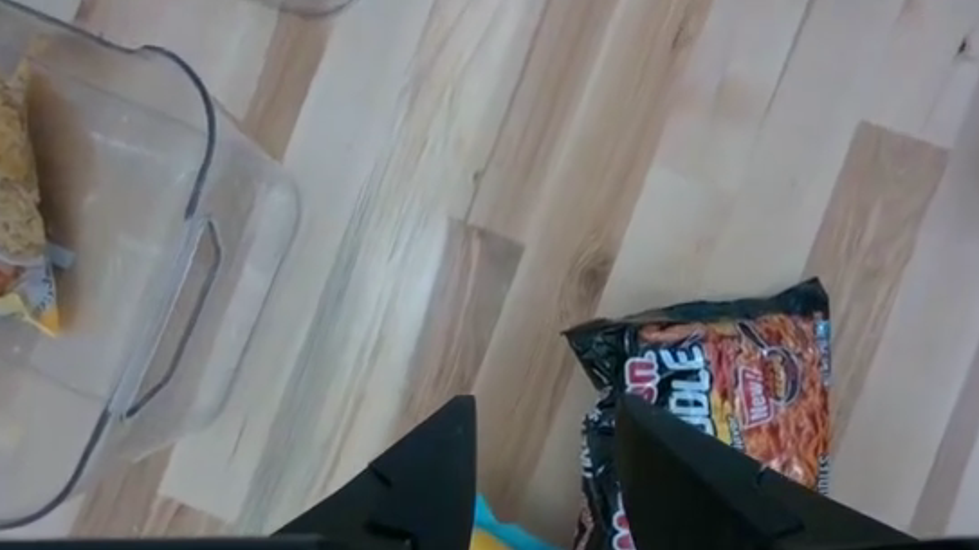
- Suppose the black-red crinkly noodle packet near (723, 361) moved straight down the image without any sideways drift. Would it end up in the left half of the frame?
- No
- If the gripper swept sideways toward the black-red crinkly noodle packet near (723, 361), which of its sides, left or right, would the gripper reach last, as seen from the camera?
- Right
